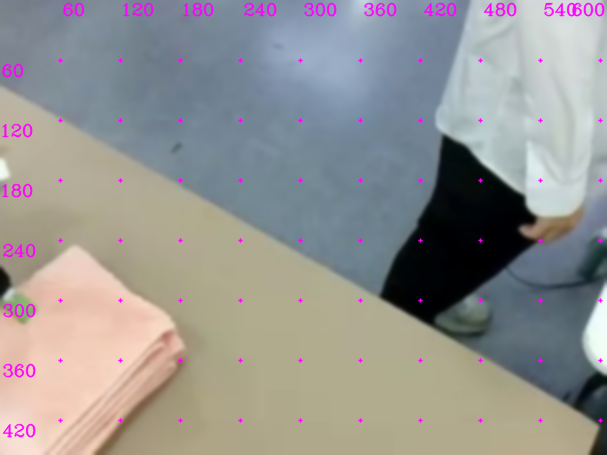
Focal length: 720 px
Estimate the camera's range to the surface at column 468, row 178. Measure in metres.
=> 1.07 m
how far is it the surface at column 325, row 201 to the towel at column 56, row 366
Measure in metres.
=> 1.46 m
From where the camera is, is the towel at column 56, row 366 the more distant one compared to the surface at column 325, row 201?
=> no
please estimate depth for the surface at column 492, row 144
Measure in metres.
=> 0.98 m
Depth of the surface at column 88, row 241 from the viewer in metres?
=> 0.95 m
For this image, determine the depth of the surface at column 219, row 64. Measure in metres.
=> 2.51 m
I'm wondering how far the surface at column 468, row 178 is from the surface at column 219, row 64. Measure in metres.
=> 1.62 m
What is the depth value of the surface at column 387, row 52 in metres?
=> 2.62 m
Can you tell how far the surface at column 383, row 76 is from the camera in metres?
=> 2.53 m
